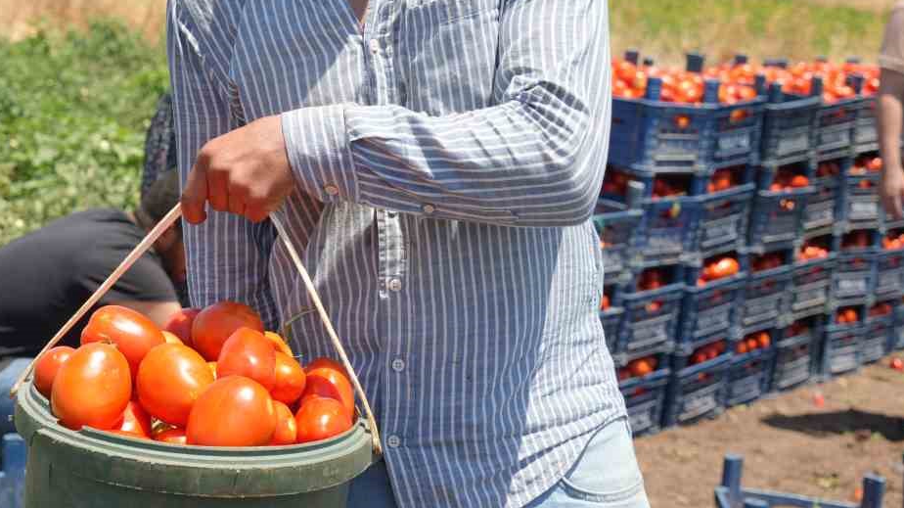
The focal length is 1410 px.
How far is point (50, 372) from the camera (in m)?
1.845
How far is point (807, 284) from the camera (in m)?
7.172
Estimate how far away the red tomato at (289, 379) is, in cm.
180.5
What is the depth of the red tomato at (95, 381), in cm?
172.9
